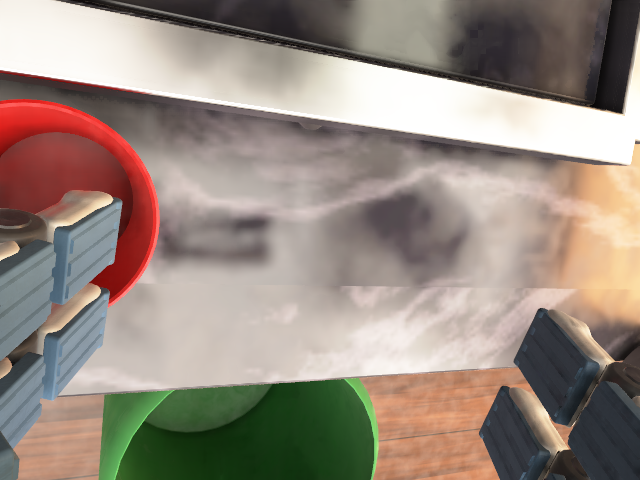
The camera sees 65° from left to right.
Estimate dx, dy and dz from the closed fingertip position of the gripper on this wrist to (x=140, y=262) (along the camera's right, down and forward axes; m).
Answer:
(-0.061, -0.017, 0.024)

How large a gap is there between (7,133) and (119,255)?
0.06m

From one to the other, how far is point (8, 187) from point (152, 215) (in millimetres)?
88

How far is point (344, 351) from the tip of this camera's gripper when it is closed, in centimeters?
15.5

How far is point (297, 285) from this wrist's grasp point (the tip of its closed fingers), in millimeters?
132

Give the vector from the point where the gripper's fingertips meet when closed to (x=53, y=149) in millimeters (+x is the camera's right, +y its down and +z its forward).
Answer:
(-115, -65, 69)

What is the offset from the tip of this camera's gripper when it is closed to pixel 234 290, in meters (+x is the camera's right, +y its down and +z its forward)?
(-0.044, 0.002, 0.118)

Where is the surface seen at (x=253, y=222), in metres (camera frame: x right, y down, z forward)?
(-0.035, -0.009, 0.264)

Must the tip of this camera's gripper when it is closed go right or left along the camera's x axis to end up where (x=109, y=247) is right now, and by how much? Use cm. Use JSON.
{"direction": "left", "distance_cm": 5.6}

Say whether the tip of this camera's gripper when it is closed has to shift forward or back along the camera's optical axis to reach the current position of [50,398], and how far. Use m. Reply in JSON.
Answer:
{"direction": "back", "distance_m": 0.024}

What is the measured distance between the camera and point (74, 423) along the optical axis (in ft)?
3.65

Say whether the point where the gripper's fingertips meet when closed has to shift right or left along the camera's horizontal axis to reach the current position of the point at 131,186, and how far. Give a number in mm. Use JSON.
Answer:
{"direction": "left", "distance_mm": 86}

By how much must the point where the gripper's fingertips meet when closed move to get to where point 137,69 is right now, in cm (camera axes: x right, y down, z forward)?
(-7.1, -9.2, 4.8)

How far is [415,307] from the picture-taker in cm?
31.0

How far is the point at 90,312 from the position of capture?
0.13 metres

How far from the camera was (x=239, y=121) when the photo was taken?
25.3cm

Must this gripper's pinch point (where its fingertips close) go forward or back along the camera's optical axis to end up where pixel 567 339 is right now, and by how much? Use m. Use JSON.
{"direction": "back", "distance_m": 0.020}

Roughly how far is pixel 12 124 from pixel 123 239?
0.214 ft

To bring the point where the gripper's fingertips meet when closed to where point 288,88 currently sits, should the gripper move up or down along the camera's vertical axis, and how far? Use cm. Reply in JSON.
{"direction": "up", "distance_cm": 9.2}

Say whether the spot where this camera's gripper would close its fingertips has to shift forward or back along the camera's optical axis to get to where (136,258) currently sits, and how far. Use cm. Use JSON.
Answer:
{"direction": "forward", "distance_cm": 3.3}
